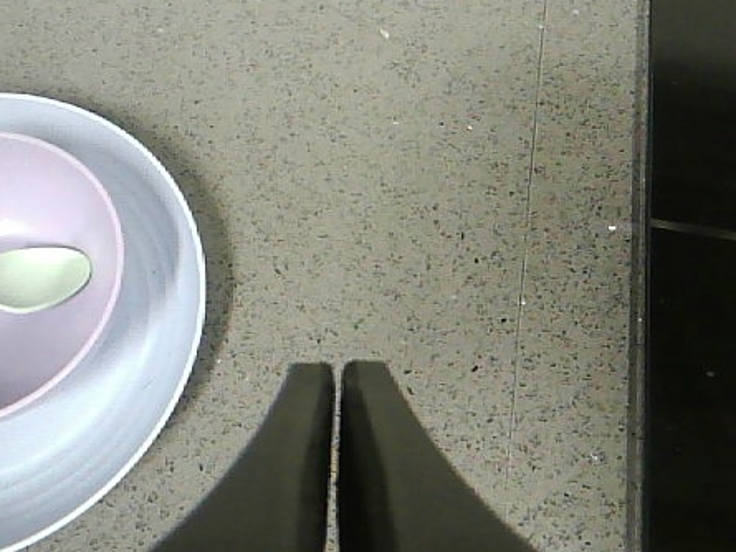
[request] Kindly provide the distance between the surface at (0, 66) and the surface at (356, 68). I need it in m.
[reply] 0.197
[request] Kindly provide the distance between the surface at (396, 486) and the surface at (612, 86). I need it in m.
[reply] 0.424
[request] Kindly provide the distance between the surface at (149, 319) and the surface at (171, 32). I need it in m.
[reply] 0.179
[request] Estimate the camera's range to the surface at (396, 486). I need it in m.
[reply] 0.085
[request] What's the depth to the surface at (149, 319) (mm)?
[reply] 384
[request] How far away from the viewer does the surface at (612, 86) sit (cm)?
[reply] 46.5
